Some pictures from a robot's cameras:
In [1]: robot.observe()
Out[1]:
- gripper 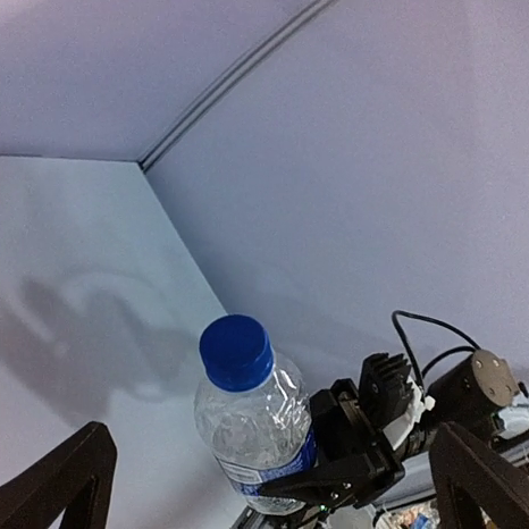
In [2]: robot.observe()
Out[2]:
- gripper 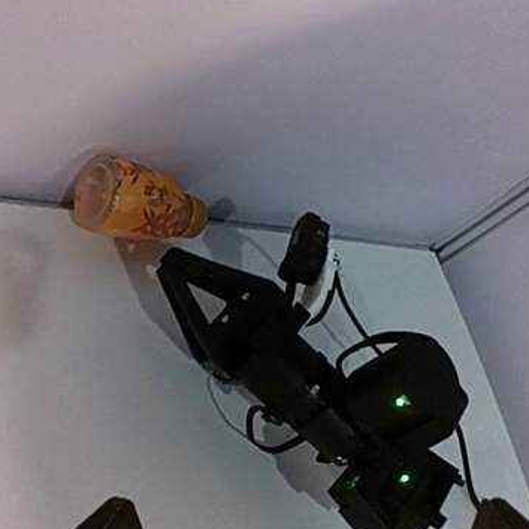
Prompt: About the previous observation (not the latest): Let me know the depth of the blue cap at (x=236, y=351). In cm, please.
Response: The blue cap at (x=236, y=351) has a depth from the camera of 15.3 cm.

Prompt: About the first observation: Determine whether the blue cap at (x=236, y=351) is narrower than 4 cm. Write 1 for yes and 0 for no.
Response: 1

